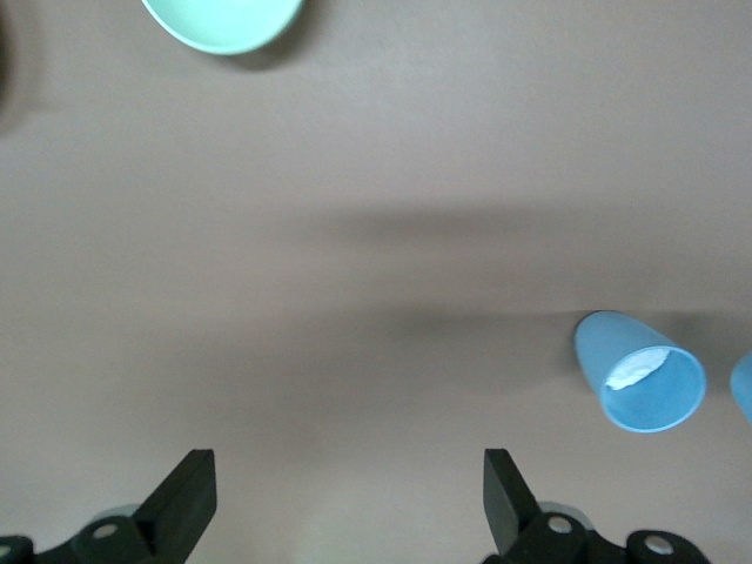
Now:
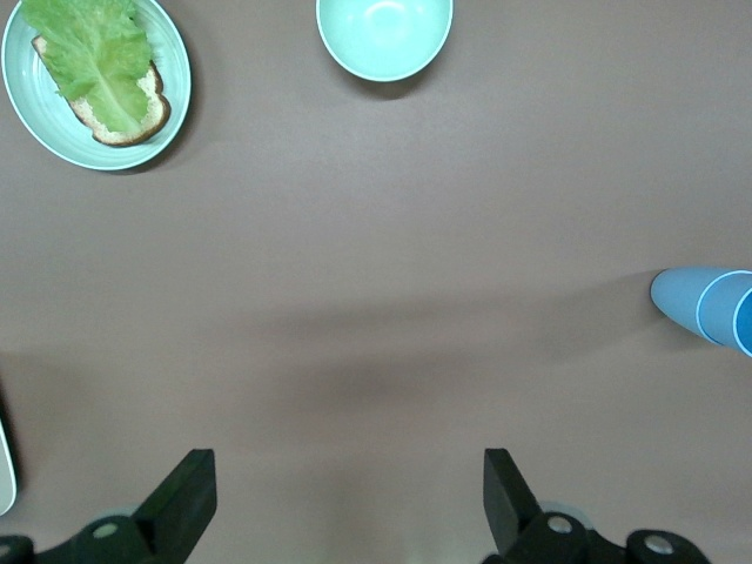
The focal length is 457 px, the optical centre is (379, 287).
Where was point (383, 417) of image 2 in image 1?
[256, 442]
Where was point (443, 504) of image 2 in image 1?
[323, 532]
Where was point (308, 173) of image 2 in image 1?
[155, 161]
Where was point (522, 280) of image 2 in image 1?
[416, 309]
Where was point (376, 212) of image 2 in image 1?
[239, 215]
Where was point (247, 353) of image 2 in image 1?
[101, 361]
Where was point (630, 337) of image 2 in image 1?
[544, 384]
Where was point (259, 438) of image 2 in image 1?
[122, 449]
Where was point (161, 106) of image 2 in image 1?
out of view
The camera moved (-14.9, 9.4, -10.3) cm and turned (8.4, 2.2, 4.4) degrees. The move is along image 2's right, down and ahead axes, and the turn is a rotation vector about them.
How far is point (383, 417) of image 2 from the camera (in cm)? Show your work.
Same point in image 1: (256, 442)
Lens distortion: small
Without the rotation = (256, 442) rotated by (-8.4, -2.2, -4.4) degrees = (244, 534)
Parallax in x = 244 - 383 = -139 px
Pixels from centre = 244 - 379 = -135 px
Depth = (focal length * move right - pixels from centre * move ahead) / parallax = (457 * (-14.9) - (-135) * (-10.3)) / (-139) = (-6809.3 - 1390.5) / (-139) = -8199.8 / (-139) = 59.0 cm
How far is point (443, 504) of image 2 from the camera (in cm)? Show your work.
Same point in image 1: (323, 532)
Lens distortion: small
Without the rotation = (323, 532) rotated by (-8.4, -2.2, -4.4) degrees = (322, 633)
Parallax in y = 633 - 504 = 129 px
Pixels from centre = 633 - 287 = 346 px
Depth = (focal length * move down - pixels from centre * move ahead) / parallax = (457 * 9.4 - 346 * (-10.3)) / 129 = (4295.8 - (-3563.8)) / 129 = 7859.6 / 129 = 60.9 cm
